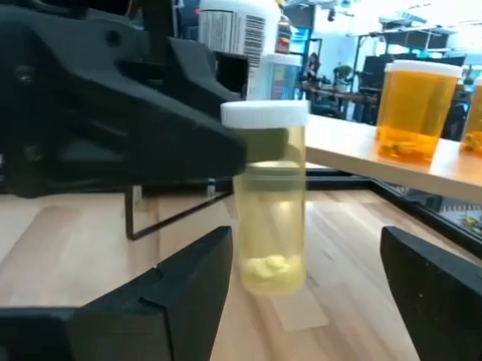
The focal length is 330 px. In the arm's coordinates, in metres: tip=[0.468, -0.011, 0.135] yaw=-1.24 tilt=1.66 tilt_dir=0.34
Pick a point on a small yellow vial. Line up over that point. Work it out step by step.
Small yellow vial: at (267, 120)
Where the gripper would land: (309, 246)
Gap right in the picture ≈ -0.019 m
Gap up in the picture ≈ -0.002 m
Picture right, in the arm's axes = (cos(yaw), sin(yaw)) = (cos(-1.24), sin(-1.24)) = (0.325, -0.946)
Picture up, in the arm's axes = (-sin(yaw), cos(yaw)) = (0.946, 0.325)
Move = gap right * picture right + gap up * picture up = -0.019 * (0.325, -0.946) + (-0.002) * (0.946, 0.325) = (-0.008, 0.017) m
Target = tip + move = (0.468, -0.011) + (-0.008, 0.017) = (0.460, 0.006) m
Length of the move = sqrt((-0.008)^2 + 0.017^2) = 0.019 m
Already lined up (within 0.02 m)? 0.019 < 0.02, so yes
